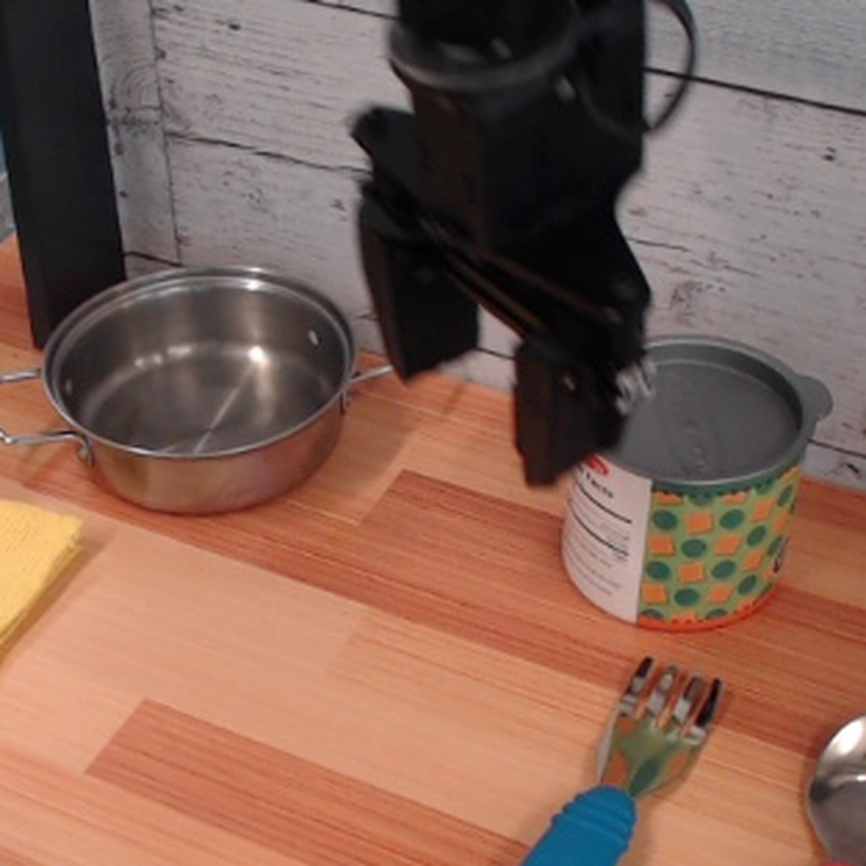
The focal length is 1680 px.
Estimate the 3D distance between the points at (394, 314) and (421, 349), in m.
0.018
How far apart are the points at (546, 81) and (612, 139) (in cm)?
3.7
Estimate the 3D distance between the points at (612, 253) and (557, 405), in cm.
3.6
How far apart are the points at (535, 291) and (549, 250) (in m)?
0.020
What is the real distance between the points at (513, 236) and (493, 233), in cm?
0.6
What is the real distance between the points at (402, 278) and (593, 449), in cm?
6.5
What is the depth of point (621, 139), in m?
0.382
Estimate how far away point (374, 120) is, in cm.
41.6
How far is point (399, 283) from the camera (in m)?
0.427
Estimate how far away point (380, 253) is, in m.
0.419
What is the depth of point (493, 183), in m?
0.366
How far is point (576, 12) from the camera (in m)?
0.359
